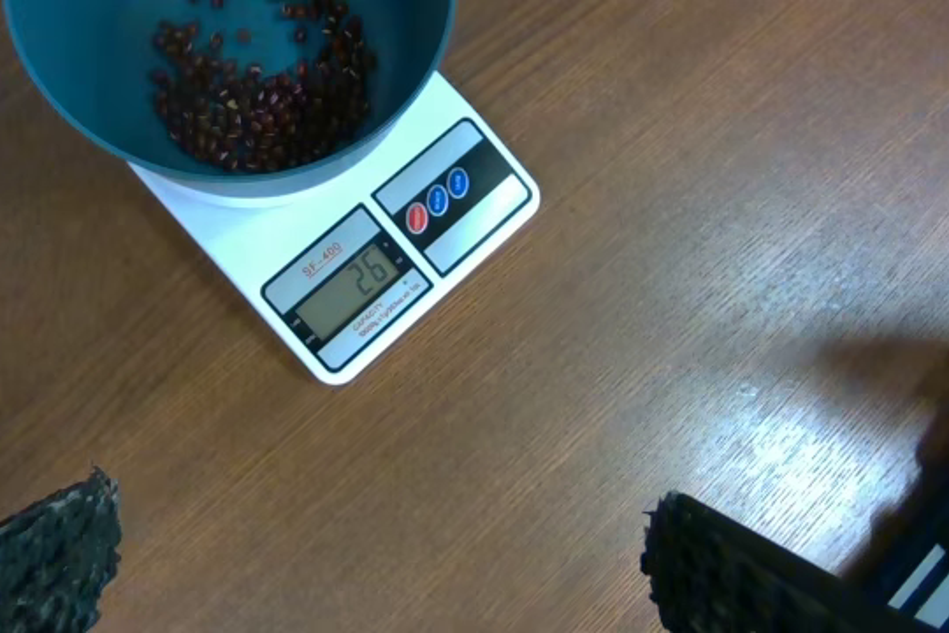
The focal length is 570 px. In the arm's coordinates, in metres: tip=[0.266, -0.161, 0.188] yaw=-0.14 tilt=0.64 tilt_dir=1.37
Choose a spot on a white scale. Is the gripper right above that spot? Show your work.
White scale: pixel (343, 261)
Where the gripper would land: (372, 454)
Offset right in the image ~ -0.015 m
Offset up in the image ~ 0.095 m
Image right, in the arm's axes = (cos(yaw), sin(yaw)) = (cos(-0.14), sin(-0.14)) = (0.990, -0.140)
Image up, in the arm's axes = (-sin(yaw), cos(yaw)) = (0.140, 0.990)
Move = offset right * image right + offset up * image up = -0.015 * (0.990, -0.140) + 0.095 * (0.140, 0.990) = (-0.002, 0.096) m
Target = tip + move = (0.266, -0.161) + (-0.002, 0.096) = (0.264, -0.065) m
Distance to move = sqrt((-0.002)**2 + 0.096**2) = 0.096 m
Lined up (within 0.02 m)? 0.096 >= 0.02, so no
